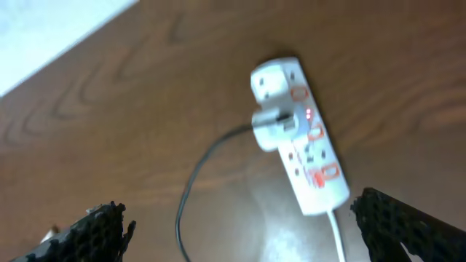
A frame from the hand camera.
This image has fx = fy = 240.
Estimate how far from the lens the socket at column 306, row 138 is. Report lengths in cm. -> Around 30.6 centimeters
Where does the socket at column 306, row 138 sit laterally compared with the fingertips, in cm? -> 9.6 centimeters to the right
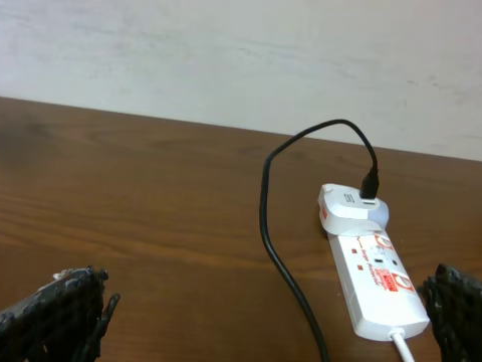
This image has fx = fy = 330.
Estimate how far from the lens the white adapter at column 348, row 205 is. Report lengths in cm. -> Around 33.9 centimeters
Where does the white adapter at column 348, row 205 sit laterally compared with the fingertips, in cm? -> 9.2 centimeters to the right
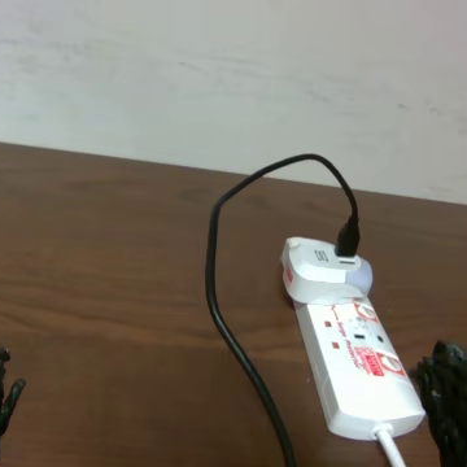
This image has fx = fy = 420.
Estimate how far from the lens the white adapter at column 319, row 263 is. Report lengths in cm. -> Around 34.1 centimeters
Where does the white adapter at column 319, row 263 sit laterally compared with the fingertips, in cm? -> 9.1 centimeters to the right
